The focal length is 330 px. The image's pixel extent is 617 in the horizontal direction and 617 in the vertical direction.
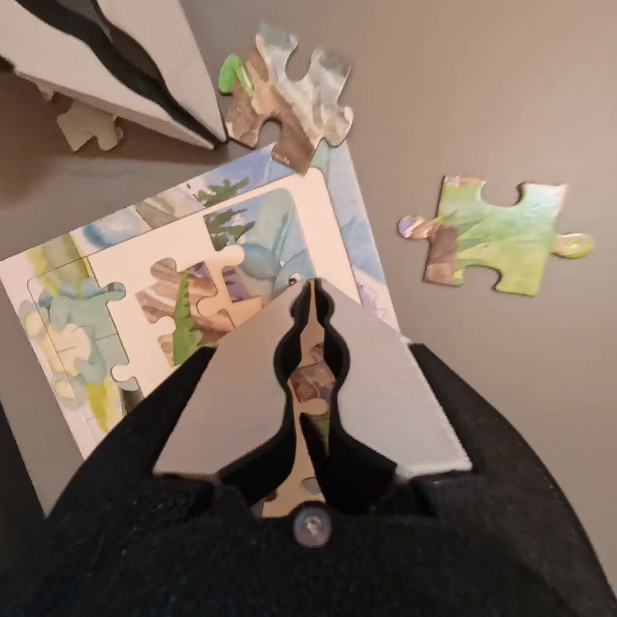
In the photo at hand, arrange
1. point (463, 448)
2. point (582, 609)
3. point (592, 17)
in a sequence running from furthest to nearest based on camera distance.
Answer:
point (592, 17)
point (463, 448)
point (582, 609)

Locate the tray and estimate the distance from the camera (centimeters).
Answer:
(175, 240), 17.5 centimeters

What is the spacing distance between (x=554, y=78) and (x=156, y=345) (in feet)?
0.723

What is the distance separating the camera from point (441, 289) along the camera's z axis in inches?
5.88

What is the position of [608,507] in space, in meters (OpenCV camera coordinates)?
(0.142, 0.094, 0.149)

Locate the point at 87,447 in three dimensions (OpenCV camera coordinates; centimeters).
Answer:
(-14.3, 9.0, 21.7)

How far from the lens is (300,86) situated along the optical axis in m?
0.147

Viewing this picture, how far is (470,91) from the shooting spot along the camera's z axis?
0.132m

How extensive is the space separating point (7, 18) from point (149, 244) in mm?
94

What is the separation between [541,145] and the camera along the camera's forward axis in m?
0.130

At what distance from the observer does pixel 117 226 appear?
0.181 m

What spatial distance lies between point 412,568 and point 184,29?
15.2cm

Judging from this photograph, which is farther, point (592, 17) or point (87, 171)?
point (87, 171)

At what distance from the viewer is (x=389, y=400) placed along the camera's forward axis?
77mm

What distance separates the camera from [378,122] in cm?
14.3

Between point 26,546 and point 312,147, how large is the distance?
0.317 metres

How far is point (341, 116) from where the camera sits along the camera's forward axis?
145 millimetres

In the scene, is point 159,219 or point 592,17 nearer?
point 592,17
